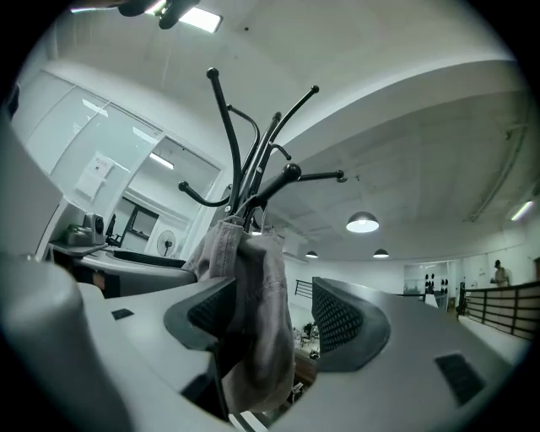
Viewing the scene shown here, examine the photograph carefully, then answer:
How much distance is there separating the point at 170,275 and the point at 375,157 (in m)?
2.68

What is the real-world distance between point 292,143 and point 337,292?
3.356ft

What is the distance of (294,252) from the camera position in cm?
457.2

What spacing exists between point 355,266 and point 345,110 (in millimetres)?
5686

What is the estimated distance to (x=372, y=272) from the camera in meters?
3.90

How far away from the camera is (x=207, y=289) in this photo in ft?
0.20

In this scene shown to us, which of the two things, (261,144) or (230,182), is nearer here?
(261,144)

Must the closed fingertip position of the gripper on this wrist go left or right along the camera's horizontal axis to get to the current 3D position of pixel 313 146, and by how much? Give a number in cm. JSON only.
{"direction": "right", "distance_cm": 33.0}

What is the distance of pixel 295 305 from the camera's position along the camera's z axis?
6102 mm

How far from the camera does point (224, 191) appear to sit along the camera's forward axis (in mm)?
1671

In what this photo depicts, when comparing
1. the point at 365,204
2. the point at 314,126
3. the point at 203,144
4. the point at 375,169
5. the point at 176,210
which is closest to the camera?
the point at 314,126

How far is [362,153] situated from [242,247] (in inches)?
98.03

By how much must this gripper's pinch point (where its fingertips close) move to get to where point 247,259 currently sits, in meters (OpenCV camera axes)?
(-0.013, -0.014, 0.003)

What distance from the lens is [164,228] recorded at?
3.22m

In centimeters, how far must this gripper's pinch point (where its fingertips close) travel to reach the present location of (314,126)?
93.5

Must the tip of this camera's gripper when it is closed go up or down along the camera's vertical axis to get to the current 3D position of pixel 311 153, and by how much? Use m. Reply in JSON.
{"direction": "up", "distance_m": 0.541}

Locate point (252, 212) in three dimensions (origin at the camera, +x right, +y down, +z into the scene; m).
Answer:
(-0.023, -0.004, 0.167)

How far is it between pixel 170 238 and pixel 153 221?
74.4 cm

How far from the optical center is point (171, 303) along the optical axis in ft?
0.14

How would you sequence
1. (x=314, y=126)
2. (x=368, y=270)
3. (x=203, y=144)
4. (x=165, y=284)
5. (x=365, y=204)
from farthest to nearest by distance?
1. (x=368, y=270)
2. (x=365, y=204)
3. (x=203, y=144)
4. (x=314, y=126)
5. (x=165, y=284)

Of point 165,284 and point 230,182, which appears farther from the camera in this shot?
point 230,182

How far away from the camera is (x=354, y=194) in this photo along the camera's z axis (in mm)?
2628

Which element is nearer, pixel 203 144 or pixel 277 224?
pixel 203 144

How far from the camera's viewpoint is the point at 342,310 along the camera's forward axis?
5.4cm

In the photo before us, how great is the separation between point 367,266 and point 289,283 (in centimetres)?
429.7

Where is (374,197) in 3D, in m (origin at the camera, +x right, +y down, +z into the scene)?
(2.423, -0.432, 2.473)

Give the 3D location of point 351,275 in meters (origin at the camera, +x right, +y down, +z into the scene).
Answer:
(3.349, 2.477, 4.455)
